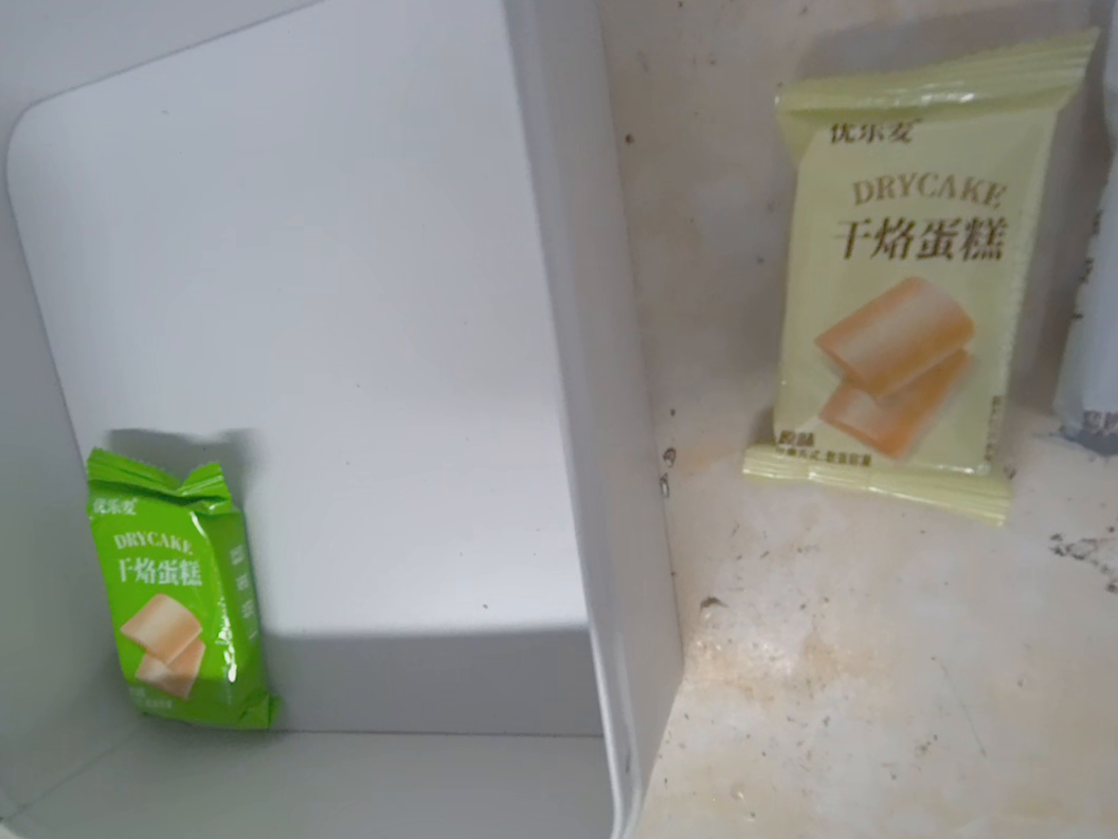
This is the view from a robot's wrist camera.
How long is the green cookie packet at column 167, row 529 in actual size, in centimeters? A rough figure will do. Tell me briefly.
around 7 centimetres
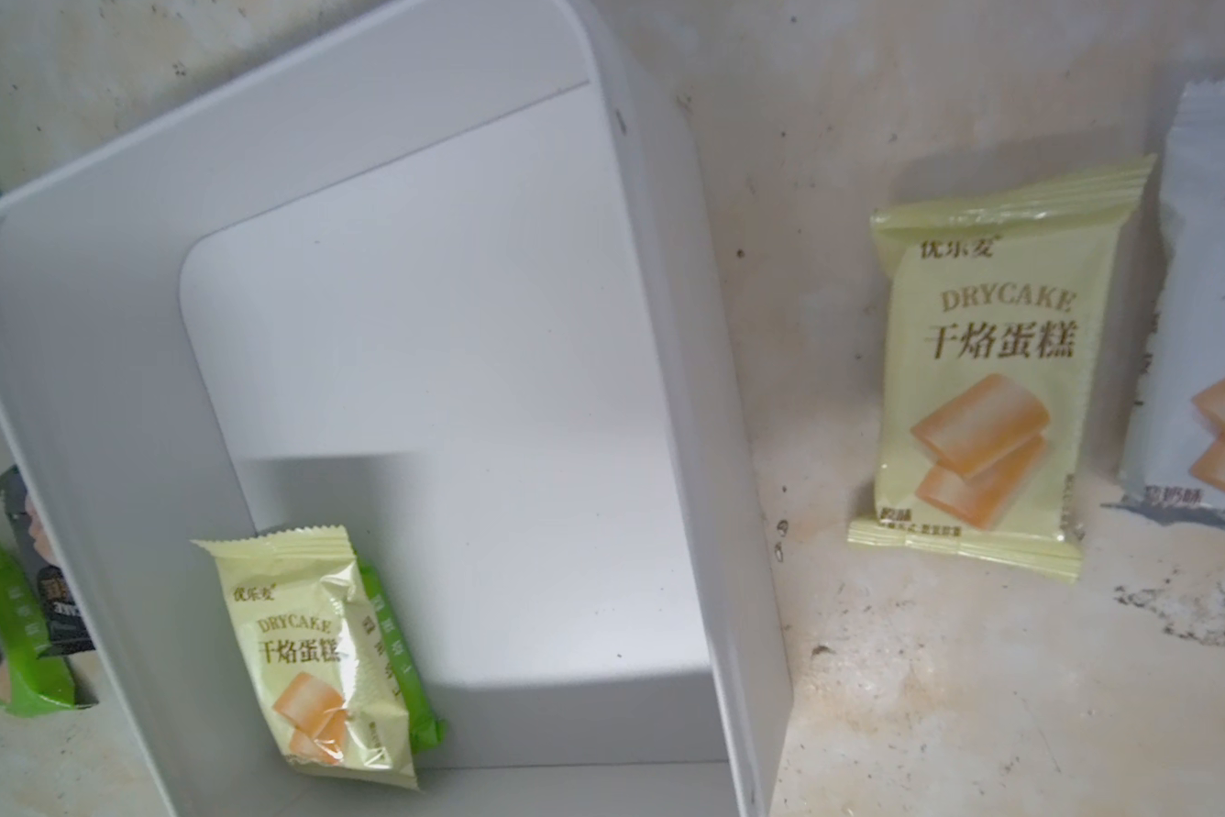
How long is the pale yellow packet at column 314, row 645 in actual size, in centimeters? A rough figure will do. Tell me briefly.
around 8 centimetres
